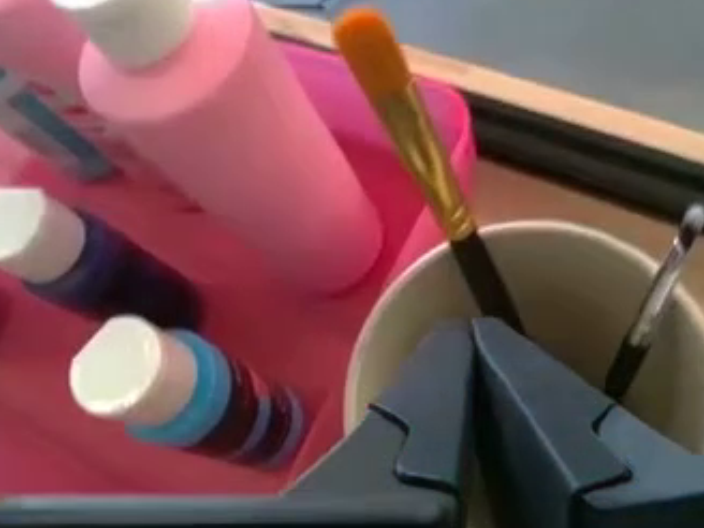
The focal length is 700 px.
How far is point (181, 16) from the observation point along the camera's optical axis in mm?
165

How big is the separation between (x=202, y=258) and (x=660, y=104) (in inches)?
43.66

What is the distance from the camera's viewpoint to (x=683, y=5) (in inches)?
49.45

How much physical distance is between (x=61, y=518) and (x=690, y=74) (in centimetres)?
136.9

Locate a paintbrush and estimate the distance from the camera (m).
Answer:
(415, 142), 0.145 m

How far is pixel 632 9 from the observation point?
128.8 centimetres

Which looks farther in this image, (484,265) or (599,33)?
(599,33)

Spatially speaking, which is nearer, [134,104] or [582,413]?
[582,413]

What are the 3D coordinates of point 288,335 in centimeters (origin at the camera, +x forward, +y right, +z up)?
(29.2, -2.5, -2.9)

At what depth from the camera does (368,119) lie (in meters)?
0.28

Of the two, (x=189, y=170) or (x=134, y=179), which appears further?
(x=134, y=179)

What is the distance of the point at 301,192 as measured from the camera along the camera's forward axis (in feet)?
0.72

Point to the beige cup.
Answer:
(421, 320)

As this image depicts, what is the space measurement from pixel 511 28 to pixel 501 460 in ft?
4.58

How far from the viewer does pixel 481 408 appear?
0.285ft

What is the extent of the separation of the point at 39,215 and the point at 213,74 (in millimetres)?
84

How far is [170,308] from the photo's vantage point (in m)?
0.28

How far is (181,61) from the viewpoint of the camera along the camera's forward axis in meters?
0.17

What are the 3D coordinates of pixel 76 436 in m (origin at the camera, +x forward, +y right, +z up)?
(0.304, -0.114, -0.071)
